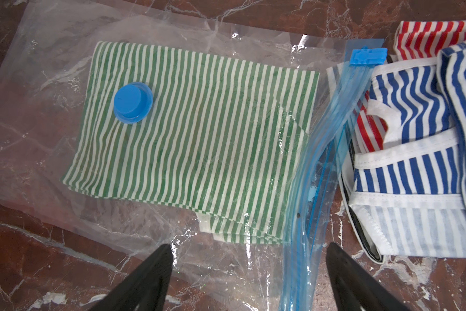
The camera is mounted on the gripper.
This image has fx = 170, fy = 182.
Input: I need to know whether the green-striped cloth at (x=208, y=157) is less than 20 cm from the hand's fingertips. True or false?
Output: True.
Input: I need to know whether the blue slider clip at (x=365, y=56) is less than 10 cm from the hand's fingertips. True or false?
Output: False.
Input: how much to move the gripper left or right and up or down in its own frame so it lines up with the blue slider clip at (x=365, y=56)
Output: 12.0 cm right / 9.1 cm up.
